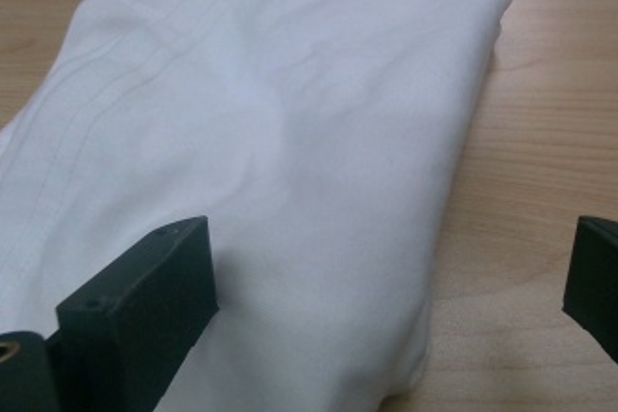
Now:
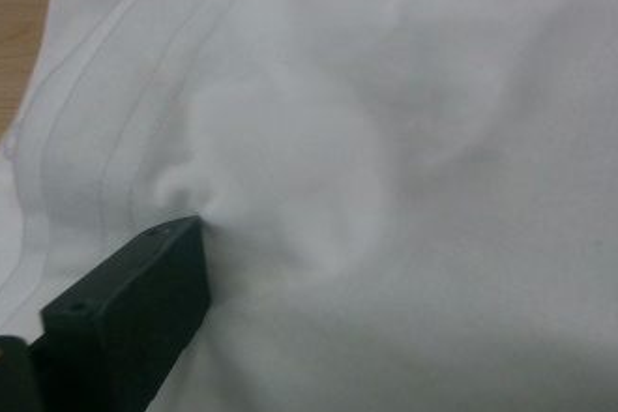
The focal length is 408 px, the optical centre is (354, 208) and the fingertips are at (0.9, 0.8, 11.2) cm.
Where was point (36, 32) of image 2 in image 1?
[39, 46]
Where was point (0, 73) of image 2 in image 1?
[4, 73]
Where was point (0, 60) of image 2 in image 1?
[6, 64]
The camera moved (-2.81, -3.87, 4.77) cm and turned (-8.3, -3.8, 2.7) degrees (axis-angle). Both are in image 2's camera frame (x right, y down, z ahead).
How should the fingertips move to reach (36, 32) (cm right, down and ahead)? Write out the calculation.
Match in image 1: (39, 46)
Lens distortion: small
Corrected for the turn = (39, 46) rotated by (8.3, 3.8, -2.7) degrees = (52, -2)
Shift in y = -2 - 32 = -34 px
Pixels from centre = -2 - 208 = -210 px
Depth = (focal length · move down - pixels from centre · move ahead) / shift = (408 · (-3.87) - (-210) · 4.77) / (-34) = (-1578.96 - (-1001.7)) / (-34) = -577.26 / (-34) = 17.0 cm
Right of the camera ≈ -13.4 cm
Down from the camera ≈ -7.5 cm
From the fingertips = (right, down, depth) - fingertips = (-13.4, -7.5, 17.0) - (0.9, 0.8, 11.2) = (-14.3, -8.3, 5.8) cm
Between the fingers? no
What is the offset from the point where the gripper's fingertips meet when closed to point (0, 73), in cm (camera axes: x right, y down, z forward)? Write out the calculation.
Match in image 1: (4, 73)
Lens distortion: small
Corrected for the turn = (4, 73) rotated by (8.3, 3.8, -2.7) degrees = (24, 30)
Shift in y = 30 - 73 = -43 px
Pixels from centre = 30 - 208 = -178 px
Depth = (focal length · move down - pixels from centre · move ahead) / shift = (408 · (-3.87) - (-178) · 4.77) / (-43) = (-1578.96 - (-849.06)) / (-43) = -729.9 / (-43) = 17.0 cm
Right of the camera ≈ -14.9 cm
Down from the camera ≈ -5.7 cm
From the fingertips = (right, down, depth) - fingertips = (-14.9, -5.7, 17.0) - (0.9, 0.8, 11.2) = (-15.8, -6.5, 5.8) cm
Between the fingers? no
